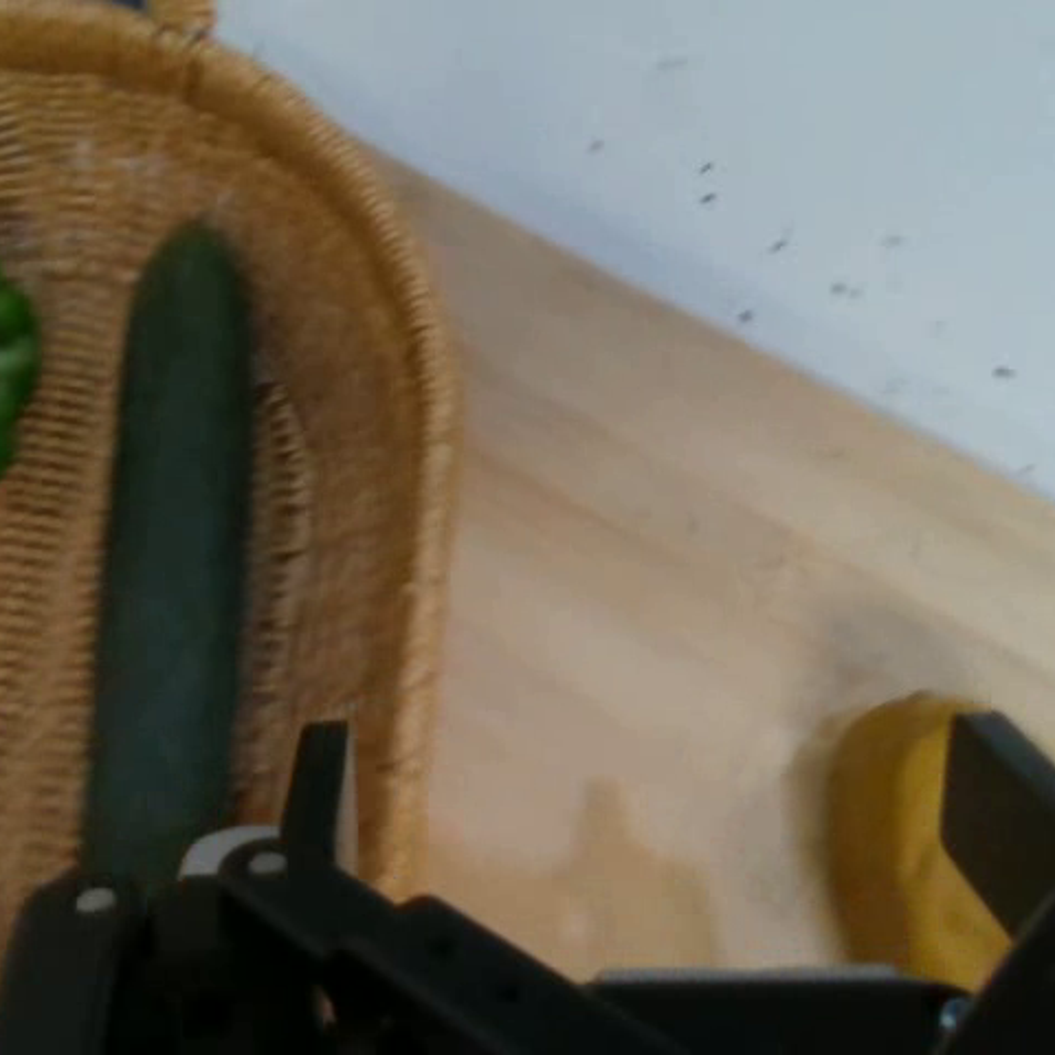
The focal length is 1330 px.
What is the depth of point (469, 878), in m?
0.355
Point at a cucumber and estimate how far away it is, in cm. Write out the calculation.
Position in the image: (176, 572)
Endpoints: (104, 554), (248, 565)
Size in pixels = √((248 − 104)² + (565 − 554)²) = 144 px
True size ≈ 3.7 cm
Depth = focal length × true size ÷ size in pixels = 1330 × 3.7 ÷ 144 = 34.2 cm
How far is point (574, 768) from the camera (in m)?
0.362
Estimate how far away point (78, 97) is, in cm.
38.7
